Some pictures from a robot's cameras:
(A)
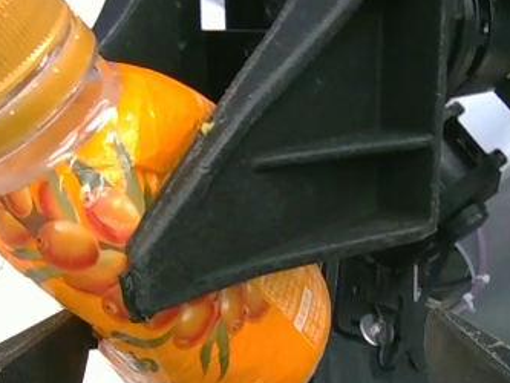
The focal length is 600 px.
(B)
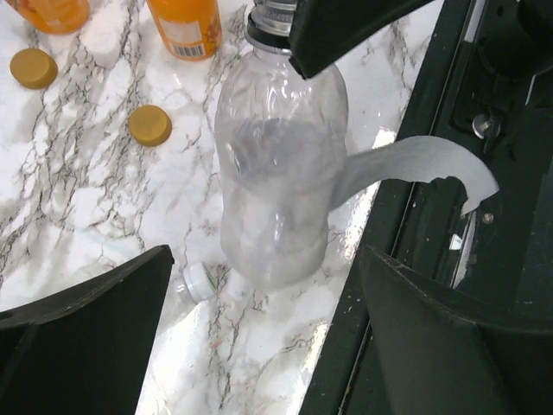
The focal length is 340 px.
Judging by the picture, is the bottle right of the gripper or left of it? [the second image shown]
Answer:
Left
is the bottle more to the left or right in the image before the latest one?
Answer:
Left
